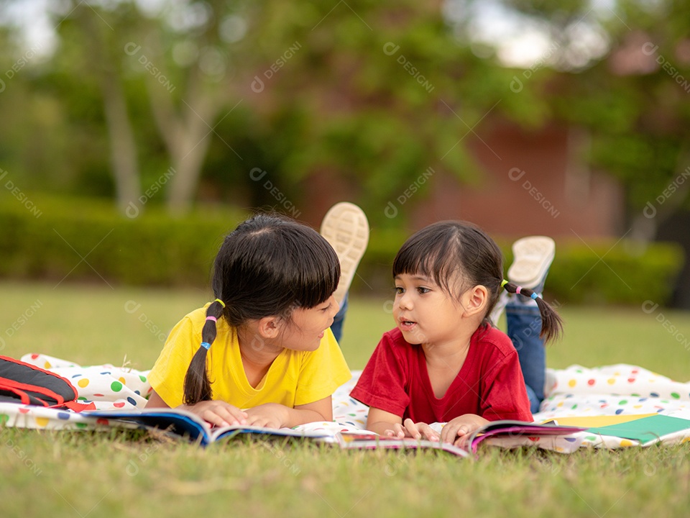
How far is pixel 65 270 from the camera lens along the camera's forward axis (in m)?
11.7

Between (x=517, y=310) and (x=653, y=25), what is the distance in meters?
11.6

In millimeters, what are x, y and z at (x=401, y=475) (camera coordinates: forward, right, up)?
(1895, 147, -564)

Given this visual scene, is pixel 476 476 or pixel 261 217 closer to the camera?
pixel 476 476

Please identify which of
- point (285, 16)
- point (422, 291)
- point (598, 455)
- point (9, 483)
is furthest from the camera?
point (285, 16)

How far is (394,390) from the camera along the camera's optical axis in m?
2.71

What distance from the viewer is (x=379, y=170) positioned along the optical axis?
13479mm

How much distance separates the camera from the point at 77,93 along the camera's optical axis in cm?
1620

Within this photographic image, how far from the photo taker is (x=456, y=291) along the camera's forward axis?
2.67m

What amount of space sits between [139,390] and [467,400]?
134 cm

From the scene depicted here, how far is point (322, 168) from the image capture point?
1568 cm

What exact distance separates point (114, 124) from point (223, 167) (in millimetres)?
3621

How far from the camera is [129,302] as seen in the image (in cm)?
876

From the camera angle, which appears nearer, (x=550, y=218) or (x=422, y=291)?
(x=422, y=291)

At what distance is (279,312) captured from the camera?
2526 mm

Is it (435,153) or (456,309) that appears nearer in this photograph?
(456,309)

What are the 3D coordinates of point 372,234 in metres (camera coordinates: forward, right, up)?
(12.46, 0.48, 0.41)

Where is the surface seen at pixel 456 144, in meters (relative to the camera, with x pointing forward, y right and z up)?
(12.68, 1.95, 2.00)

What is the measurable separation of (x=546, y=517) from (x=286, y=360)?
1304 millimetres

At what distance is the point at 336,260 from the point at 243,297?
0.36m

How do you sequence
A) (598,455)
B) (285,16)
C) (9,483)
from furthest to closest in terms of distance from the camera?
(285,16) → (598,455) → (9,483)

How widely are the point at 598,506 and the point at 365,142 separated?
11960 mm

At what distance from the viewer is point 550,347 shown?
19.8 ft
